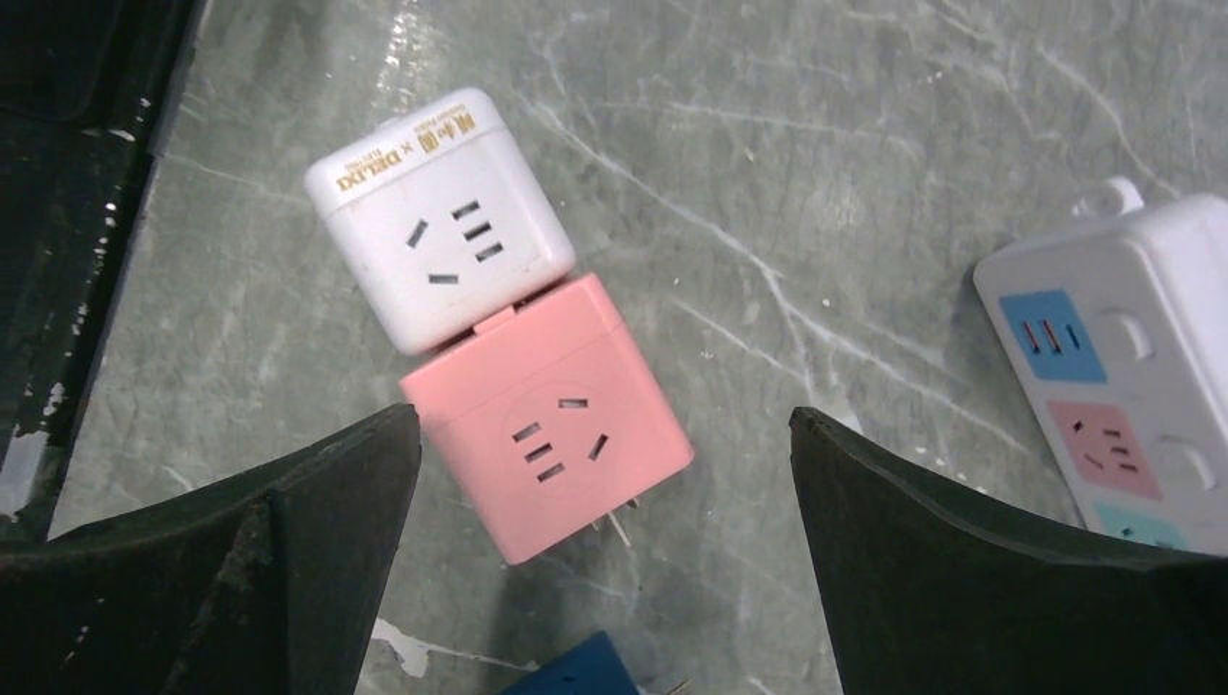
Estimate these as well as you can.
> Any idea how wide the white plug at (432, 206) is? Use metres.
About 0.055 m.
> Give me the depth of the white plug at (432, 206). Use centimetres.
Maybe 16.7 cm.
